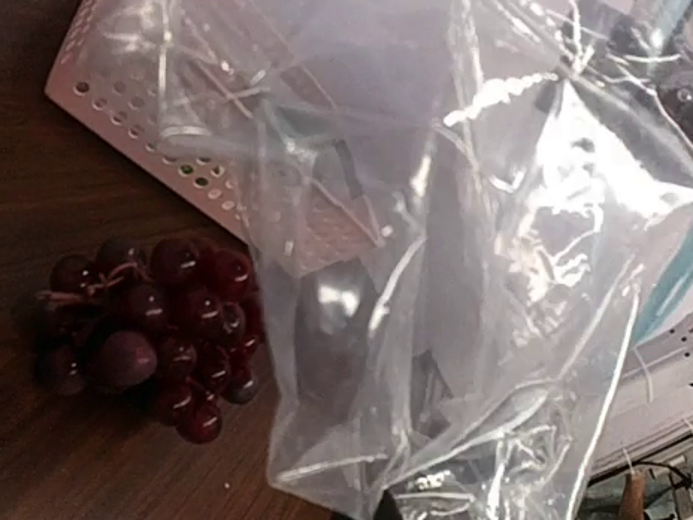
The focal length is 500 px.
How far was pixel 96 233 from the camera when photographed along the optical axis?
24.2cm

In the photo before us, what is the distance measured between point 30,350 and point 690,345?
538 mm

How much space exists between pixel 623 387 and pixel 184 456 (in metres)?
0.413

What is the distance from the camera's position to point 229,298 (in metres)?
0.196

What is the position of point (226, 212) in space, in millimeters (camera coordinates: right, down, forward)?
(-85, -33, 349)

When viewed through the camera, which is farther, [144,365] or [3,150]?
[3,150]

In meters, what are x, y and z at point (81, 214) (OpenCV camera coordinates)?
(-0.138, -0.023, 0.237)

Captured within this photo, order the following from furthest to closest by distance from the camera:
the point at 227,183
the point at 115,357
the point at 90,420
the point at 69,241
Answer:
the point at 227,183 → the point at 69,241 → the point at 90,420 → the point at 115,357

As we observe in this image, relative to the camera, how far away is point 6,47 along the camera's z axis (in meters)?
0.222

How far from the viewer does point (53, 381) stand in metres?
0.168

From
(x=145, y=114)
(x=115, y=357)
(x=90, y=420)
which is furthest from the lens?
(x=145, y=114)

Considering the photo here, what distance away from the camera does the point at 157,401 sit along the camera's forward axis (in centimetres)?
18.4

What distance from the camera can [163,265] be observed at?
0.183 meters

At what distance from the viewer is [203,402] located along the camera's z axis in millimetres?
198

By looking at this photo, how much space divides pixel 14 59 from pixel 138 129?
3.44 inches

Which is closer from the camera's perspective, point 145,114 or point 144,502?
point 144,502

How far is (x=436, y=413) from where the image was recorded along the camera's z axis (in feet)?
0.267

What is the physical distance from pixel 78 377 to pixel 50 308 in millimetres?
29

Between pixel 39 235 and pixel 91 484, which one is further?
pixel 39 235

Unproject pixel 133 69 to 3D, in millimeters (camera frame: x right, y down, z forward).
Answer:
(-114, -101, 239)

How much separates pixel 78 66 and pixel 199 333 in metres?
0.163

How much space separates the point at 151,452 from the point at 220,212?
18.4 cm

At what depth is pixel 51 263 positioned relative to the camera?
20.6 cm
